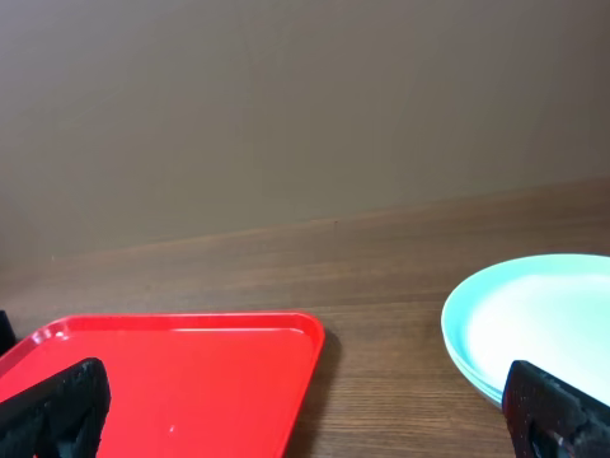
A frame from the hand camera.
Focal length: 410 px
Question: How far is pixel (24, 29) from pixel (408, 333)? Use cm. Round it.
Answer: 71

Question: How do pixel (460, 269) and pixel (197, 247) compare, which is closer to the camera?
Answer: pixel (460, 269)

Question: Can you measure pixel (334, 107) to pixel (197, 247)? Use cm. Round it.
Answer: 32

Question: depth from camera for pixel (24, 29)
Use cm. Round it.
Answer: 63

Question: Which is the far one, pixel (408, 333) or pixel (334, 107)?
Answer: pixel (334, 107)

